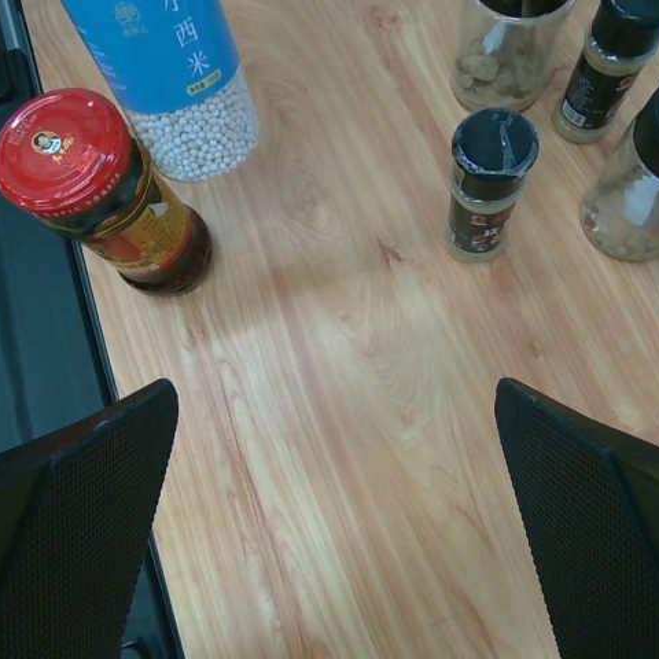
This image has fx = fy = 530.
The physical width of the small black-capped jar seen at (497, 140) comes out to 3.5 cm.
